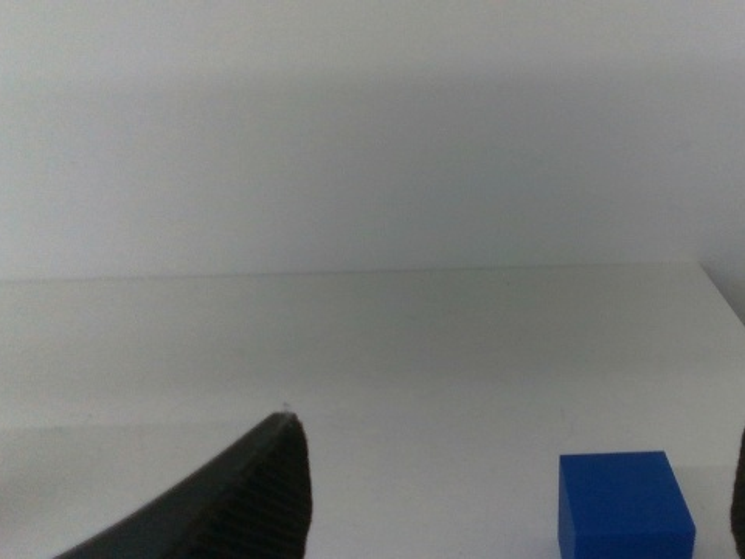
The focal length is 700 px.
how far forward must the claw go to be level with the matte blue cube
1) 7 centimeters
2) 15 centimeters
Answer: 2)
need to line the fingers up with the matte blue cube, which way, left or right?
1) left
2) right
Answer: 2)
